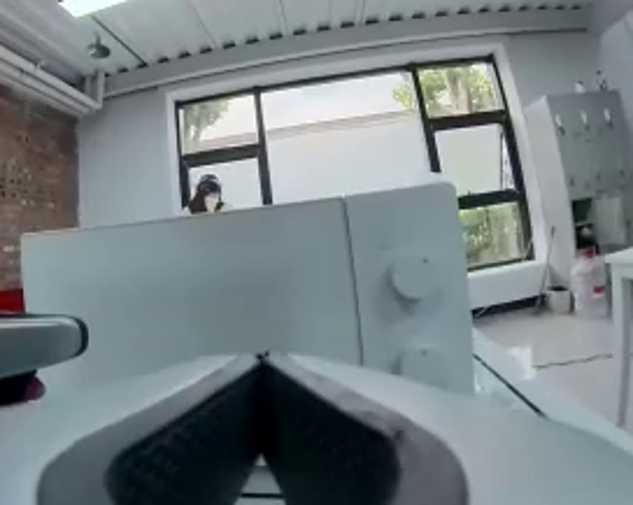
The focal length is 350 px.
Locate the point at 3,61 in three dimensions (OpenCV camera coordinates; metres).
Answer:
(-2.429, -1.407, 1.817)

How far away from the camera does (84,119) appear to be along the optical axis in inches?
126.21

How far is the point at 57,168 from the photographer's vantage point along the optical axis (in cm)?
290.5

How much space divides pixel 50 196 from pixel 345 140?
118.63 inches

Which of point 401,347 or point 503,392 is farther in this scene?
point 503,392

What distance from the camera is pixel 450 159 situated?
3.38 meters

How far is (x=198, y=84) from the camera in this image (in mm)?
3181

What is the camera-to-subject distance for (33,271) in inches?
12.28

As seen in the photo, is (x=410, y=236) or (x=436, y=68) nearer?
(x=410, y=236)

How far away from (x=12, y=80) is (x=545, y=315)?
16.530 feet

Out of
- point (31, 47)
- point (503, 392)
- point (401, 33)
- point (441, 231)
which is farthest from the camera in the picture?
point (401, 33)

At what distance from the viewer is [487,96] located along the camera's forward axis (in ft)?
10.95

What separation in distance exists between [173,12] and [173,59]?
789mm

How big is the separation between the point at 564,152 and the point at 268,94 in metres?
2.83

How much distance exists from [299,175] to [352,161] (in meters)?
0.55

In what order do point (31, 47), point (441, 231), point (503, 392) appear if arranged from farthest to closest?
point (31, 47) → point (503, 392) → point (441, 231)

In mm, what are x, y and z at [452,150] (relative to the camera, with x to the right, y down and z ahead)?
(1386, -982, 3369)

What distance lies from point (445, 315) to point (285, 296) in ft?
0.44

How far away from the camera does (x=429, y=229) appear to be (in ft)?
0.94

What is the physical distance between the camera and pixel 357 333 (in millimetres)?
301

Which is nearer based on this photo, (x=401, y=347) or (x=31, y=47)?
(x=401, y=347)

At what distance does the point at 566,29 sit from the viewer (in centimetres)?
293.9

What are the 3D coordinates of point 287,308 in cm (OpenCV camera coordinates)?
(-2.4, 4.8, 30.0)
